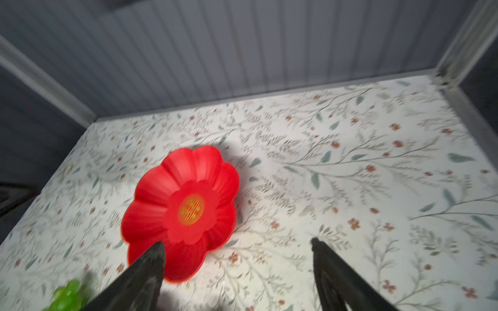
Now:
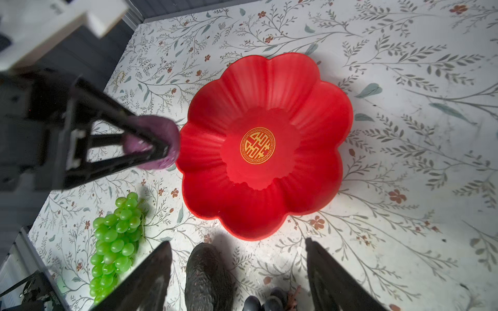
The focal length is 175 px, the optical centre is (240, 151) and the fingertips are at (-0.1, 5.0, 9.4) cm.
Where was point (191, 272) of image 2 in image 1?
out of view
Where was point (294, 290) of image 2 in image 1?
out of view
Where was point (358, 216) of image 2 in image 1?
[256, 244]
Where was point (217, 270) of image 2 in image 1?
out of view
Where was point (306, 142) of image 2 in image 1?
[222, 200]
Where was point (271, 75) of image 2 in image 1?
[196, 159]
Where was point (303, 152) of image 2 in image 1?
[221, 207]
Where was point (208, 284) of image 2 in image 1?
out of view
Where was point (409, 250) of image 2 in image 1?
[284, 258]
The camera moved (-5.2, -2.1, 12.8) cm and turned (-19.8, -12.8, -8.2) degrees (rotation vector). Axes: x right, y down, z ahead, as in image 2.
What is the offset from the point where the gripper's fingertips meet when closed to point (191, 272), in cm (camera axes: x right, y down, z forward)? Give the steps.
Match in image 1: out of view, so can't triangulate
Depth: about 21.8 cm
Right of the camera: about -6.1 cm
Down from the camera: about 14.2 cm
Offset = (right, down, depth) - fingertips = (-6.1, 14.2, 21.8) - (-0.1, 5.0, 9.4) = (-6.0, 9.2, 12.4) cm
If I closed now, would that point be between the fingertips? no
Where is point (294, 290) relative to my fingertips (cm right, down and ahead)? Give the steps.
Match in image 1: out of view, so can't triangulate
Depth: about 20.9 cm
Right of the camera: about 6.5 cm
Down from the camera: about 15.6 cm
Offset = (right, down, depth) - fingertips = (6.5, 15.6, 20.9) - (-0.1, 5.0, 9.4) = (6.6, 10.6, 11.5) cm
If I closed now, would that point be between the fingertips? no
